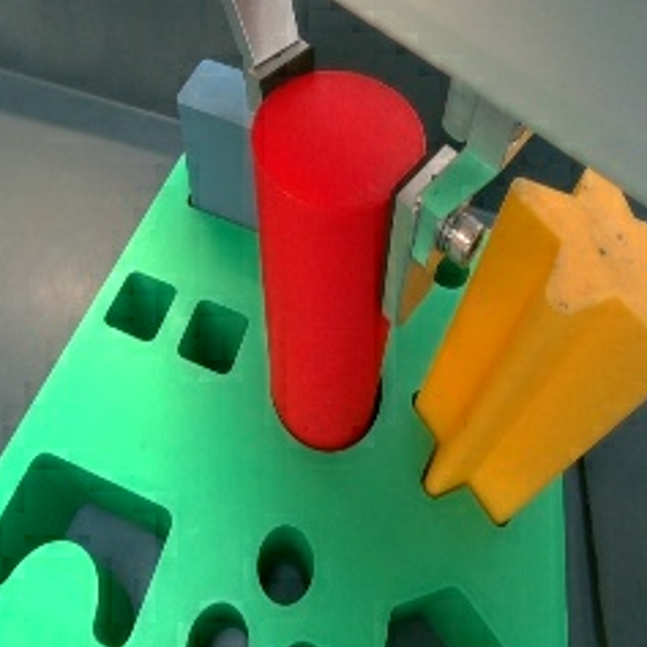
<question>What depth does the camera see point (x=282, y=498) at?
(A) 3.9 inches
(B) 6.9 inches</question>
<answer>(B) 6.9 inches</answer>
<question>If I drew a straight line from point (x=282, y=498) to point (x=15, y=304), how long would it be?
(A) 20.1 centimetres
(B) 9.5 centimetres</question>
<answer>(A) 20.1 centimetres</answer>
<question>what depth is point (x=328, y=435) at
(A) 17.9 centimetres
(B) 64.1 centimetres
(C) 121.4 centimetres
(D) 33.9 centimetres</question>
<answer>(A) 17.9 centimetres</answer>
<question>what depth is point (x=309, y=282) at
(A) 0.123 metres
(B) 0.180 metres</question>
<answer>(A) 0.123 metres</answer>
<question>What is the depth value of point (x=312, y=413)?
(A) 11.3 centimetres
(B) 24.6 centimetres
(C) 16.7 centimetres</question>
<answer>(C) 16.7 centimetres</answer>
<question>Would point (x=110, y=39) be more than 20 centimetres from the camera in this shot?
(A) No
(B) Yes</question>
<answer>(B) Yes</answer>
